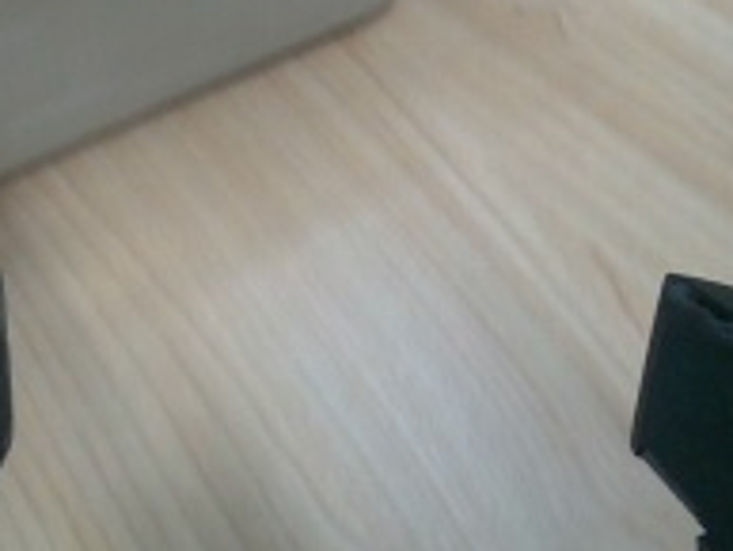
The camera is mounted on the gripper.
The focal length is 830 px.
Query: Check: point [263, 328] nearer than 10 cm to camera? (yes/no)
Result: no
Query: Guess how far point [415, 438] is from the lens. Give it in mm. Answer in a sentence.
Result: The estimated depth of point [415, 438] from the camera is 191 mm.
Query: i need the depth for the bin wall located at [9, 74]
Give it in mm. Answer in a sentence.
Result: The estimated depth of the bin wall located at [9, 74] from the camera is 198 mm.
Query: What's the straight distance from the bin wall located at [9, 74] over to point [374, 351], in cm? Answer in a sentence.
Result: The 3D distance between the bin wall located at [9, 74] and point [374, 351] comes to 11.5 cm.
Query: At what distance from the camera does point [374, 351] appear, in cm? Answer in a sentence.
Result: Looking through the camera, point [374, 351] is about 20.4 cm away.
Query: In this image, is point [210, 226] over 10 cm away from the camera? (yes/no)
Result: yes
